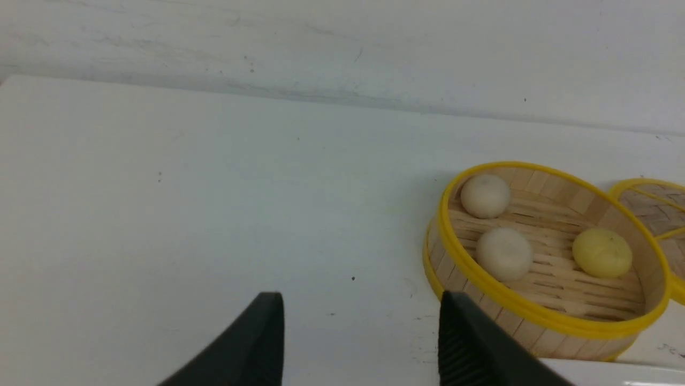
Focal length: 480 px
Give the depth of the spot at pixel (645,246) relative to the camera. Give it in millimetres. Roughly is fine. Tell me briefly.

It's 499 millimeters away.

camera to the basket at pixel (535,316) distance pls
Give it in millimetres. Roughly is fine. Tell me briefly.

The basket at pixel (535,316) sits about 408 millimeters away.

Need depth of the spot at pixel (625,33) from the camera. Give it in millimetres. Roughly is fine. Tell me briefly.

702 millimeters from the camera.

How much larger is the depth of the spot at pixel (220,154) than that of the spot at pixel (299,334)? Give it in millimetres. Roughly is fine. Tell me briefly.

by 177 millimeters

